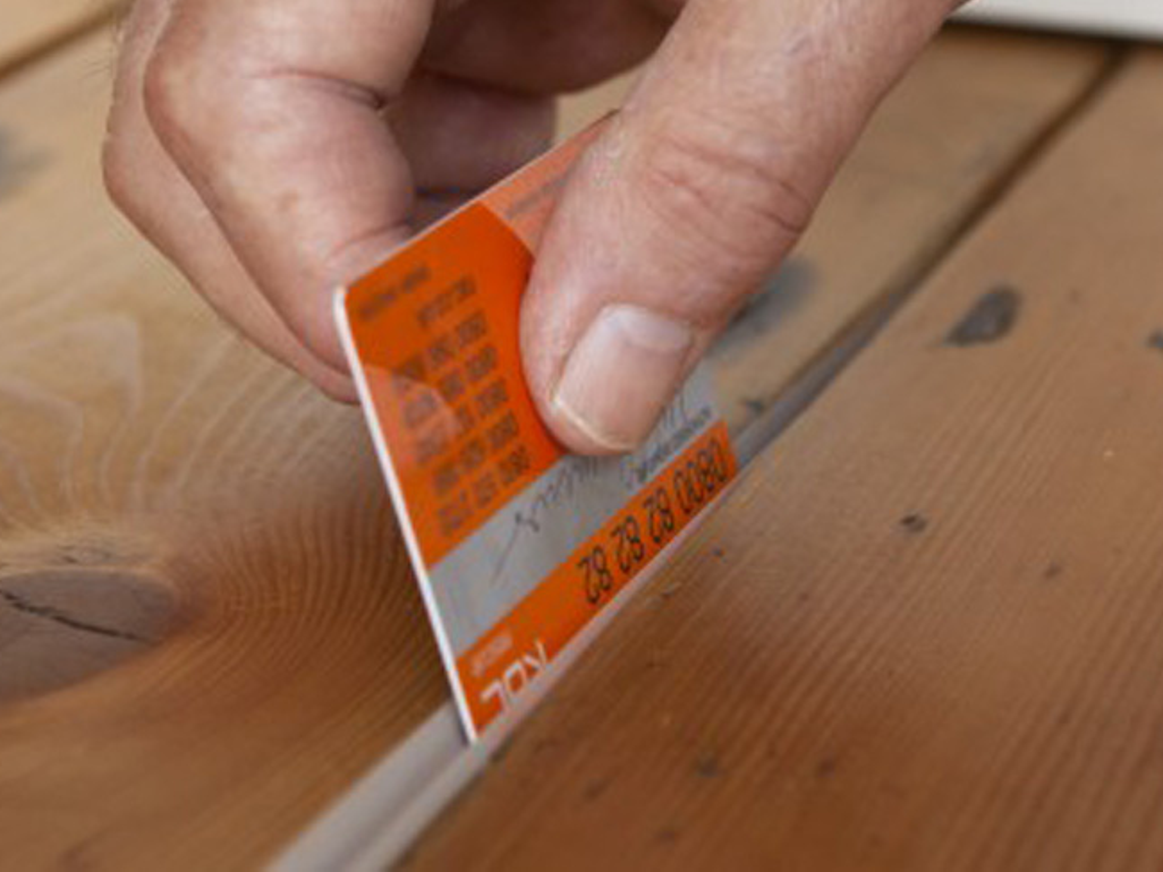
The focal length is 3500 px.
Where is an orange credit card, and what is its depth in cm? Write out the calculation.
Location: (503, 462)
Opposite edges: (449, 215), (562, 666)
Span in the image = √((562 − 449)² + (666 − 215)²) = 465 px
Real span ≈ 5.4 cm
Distance from the camera = focal length × real span ÷ span in the image = 3500 × 5.4 ÷ 465 = 40.6 cm
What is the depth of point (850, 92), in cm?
41.6
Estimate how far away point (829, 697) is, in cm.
40.5
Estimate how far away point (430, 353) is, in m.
0.398
